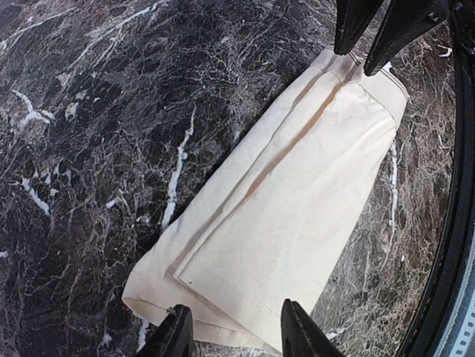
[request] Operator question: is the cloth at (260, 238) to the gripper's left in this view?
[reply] no
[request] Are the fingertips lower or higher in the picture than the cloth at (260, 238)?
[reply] lower
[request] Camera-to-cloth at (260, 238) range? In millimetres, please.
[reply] 141 mm
